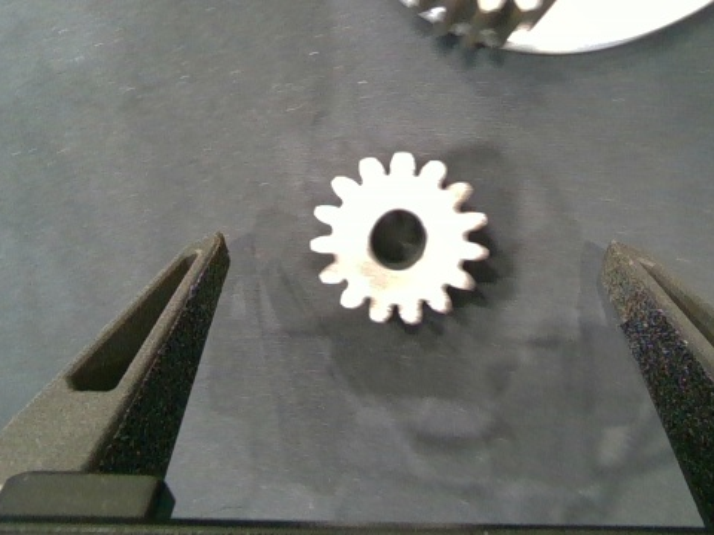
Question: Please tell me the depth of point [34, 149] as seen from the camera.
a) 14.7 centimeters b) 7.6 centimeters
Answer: a)

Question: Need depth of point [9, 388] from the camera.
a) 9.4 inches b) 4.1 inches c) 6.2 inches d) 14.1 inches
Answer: c)

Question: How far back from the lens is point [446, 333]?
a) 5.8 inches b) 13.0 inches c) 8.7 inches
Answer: a)

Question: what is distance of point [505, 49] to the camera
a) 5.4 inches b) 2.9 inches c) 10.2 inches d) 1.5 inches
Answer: a)

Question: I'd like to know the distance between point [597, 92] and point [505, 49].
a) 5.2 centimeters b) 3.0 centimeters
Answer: b)

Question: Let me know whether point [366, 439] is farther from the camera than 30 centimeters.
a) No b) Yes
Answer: a)

